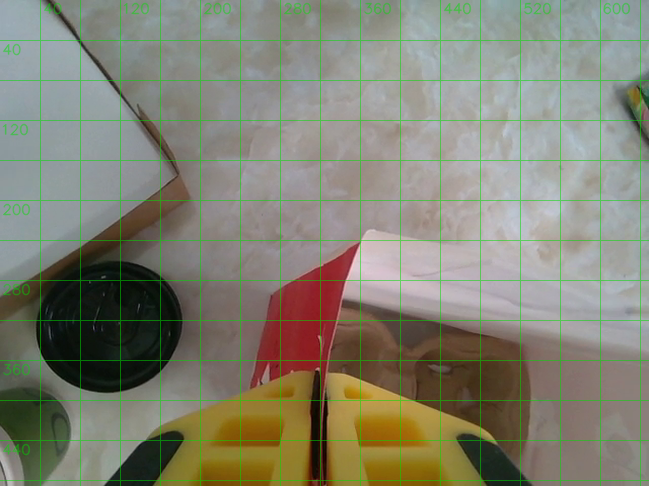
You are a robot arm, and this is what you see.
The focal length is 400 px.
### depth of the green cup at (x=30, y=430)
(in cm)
Approximately 22.1 centimetres.

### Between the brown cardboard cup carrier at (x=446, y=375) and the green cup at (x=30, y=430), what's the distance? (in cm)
About 27.0 centimetres, straight-line.

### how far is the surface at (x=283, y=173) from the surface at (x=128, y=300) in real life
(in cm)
Approximately 15.9 centimetres.

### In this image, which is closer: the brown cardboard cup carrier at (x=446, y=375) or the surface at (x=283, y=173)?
The brown cardboard cup carrier at (x=446, y=375).

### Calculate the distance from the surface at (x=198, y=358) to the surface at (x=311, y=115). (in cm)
Roughly 22.8 centimetres in a straight line.

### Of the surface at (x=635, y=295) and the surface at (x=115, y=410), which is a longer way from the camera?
The surface at (x=635, y=295) is more distant.

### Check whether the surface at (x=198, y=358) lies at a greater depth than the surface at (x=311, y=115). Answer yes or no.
no

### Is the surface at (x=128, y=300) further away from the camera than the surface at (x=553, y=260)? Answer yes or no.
no

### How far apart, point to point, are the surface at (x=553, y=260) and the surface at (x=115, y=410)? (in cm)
The distance is about 40.6 centimetres.

